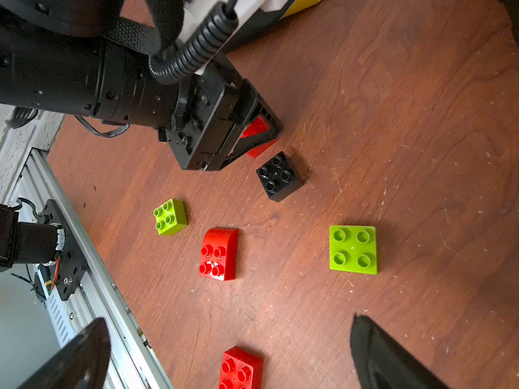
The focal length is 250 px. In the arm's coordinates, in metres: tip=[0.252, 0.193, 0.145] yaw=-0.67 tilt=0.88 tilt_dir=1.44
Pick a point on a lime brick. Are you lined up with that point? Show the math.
Lime brick: at (352, 250)
Going straight down, the gripper lands at: (321, 293)
Error right in the image ≈ 0.029 m
Error up in the image ≈ 0.032 m
Image right, in the arm's axes = (cos(yaw), sin(yaw)) = (cos(-0.67), sin(-0.67)) = (0.784, -0.621)
Image up, in the arm's axes = (-sin(yaw), cos(yaw)) = (0.621, 0.784)
Move = error right × image right + error up × image up = 0.029 × (0.784, -0.621) + 0.032 × (0.621, 0.784) = (0.043, 0.007) m
New position = tip + move = (0.252, 0.193) + (0.043, 0.007) = (0.295, 0.200) m
Length of the move = √(0.043² + 0.007²) = 0.044 m
Lined up (within 0.02 m)? 0.044 ≥ 0.02, so no
